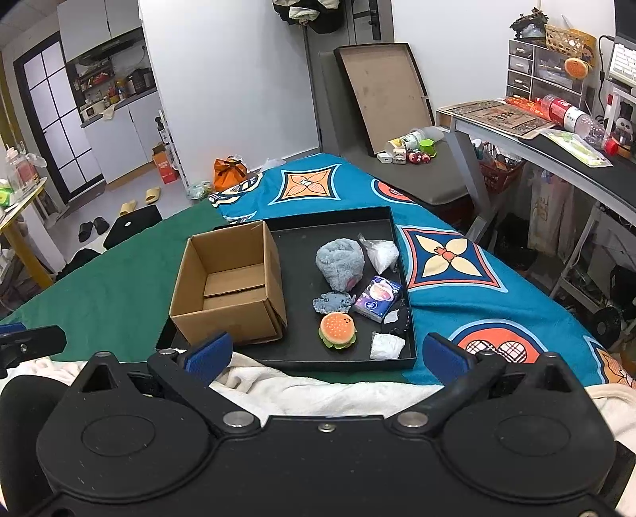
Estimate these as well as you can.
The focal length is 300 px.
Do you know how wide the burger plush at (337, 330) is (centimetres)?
5.0 cm

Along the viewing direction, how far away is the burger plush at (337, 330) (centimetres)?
38.6 cm

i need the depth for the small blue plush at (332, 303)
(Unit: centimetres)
42.9 cm

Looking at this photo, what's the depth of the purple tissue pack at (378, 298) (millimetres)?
425 mm

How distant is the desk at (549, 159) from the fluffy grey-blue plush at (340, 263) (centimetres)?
35.9 cm

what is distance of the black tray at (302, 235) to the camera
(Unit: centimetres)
58.4 cm

